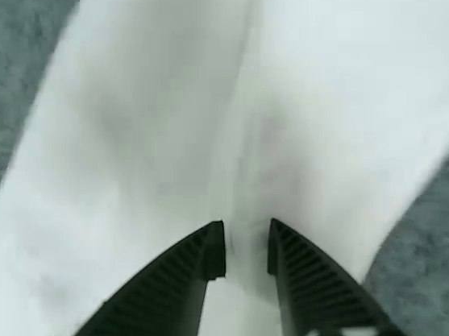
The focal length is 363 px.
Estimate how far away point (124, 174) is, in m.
0.151
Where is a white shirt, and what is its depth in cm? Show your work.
Location: (150, 98)
Opposite edges: (9, 169), (435, 169)
Apparent size = 435 - 9 = 426 px
Actual size ~ 17.4 cm
Distance from the camera = focal length * actual size / apparent size = 363 * 17.4 / 426 = 14.8 cm
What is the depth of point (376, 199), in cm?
13.9
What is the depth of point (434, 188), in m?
0.137
